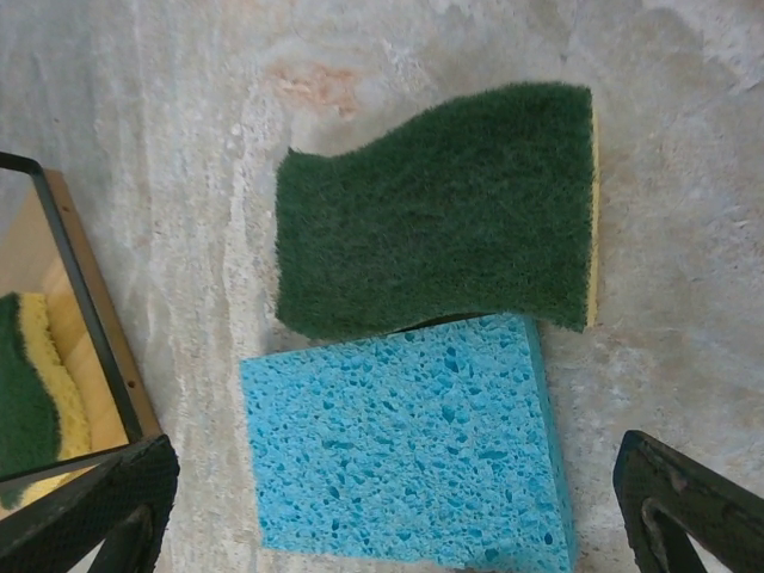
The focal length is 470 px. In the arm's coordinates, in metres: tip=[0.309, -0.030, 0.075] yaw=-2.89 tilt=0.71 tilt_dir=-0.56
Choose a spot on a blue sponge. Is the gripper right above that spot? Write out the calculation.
Blue sponge: pixel (407, 447)
Spot straight below the gripper: (487, 407)
Gap right in the picture ≈ -0.028 m
Gap up in the picture ≈ -0.017 m
Picture right, in the arm's axes = (cos(yaw), sin(yaw)) = (cos(-2.89), sin(-2.89)) = (-0.969, -0.249)
Picture up, in the arm's axes = (-sin(yaw), cos(yaw)) = (0.249, -0.969)
Move = gap right * picture right + gap up * picture up = -0.028 * (-0.969, -0.249) + (-0.017) * (0.249, -0.969) = (0.023, 0.023) m
Goal = tip + move = (0.309, -0.030) + (0.023, 0.023) = (0.332, -0.007) m
Distance to move = sqrt(0.023^2 + 0.023^2) = 0.033 m
Lined up (within 0.02 m)? 0.033 >= 0.02, so no
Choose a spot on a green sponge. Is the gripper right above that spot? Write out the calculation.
Green sponge: pixel (462, 214)
Spot straight below the gripper: (487, 407)
Gap right in the picture ≈ -0.004 m
Gap up in the picture ≈ 0.058 m
Picture right, in the arm's axes = (cos(yaw), sin(yaw)) = (cos(-2.89), sin(-2.89)) = (-0.969, -0.249)
Picture up, in the arm's axes = (-sin(yaw), cos(yaw)) = (0.249, -0.969)
Move = gap right * picture right + gap up * picture up = -0.004 * (-0.969, -0.249) + 0.058 * (0.249, -0.969) = (0.018, -0.055) m
Goal = tip + move = (0.309, -0.030) + (0.018, -0.055) = (0.327, -0.085) m
Distance to move = sqrt(0.018^2 + (-0.055)^2) = 0.058 m
Lined up (within 0.02 m)? 0.058 >= 0.02, so no
